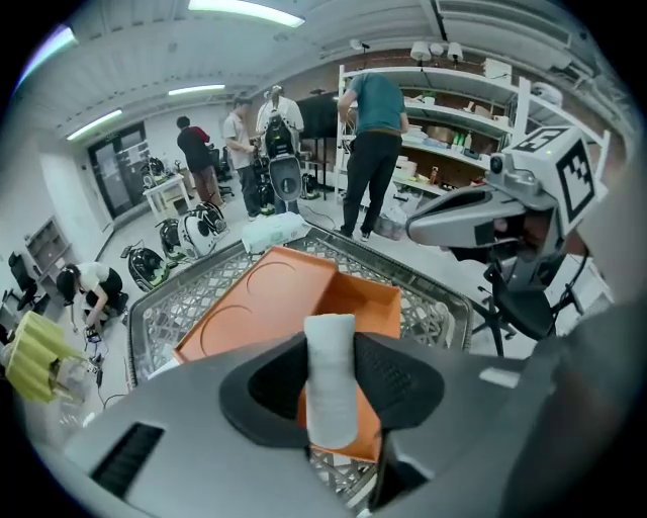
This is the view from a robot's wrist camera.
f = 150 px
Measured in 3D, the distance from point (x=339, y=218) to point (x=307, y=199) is 0.84 m.
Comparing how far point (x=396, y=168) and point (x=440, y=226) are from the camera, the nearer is point (x=440, y=226).
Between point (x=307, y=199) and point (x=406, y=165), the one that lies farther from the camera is point (x=307, y=199).
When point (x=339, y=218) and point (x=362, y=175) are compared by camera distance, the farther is point (x=339, y=218).
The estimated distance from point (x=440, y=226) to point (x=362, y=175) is 1.19 m.
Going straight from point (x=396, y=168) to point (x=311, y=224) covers 1.58 m.
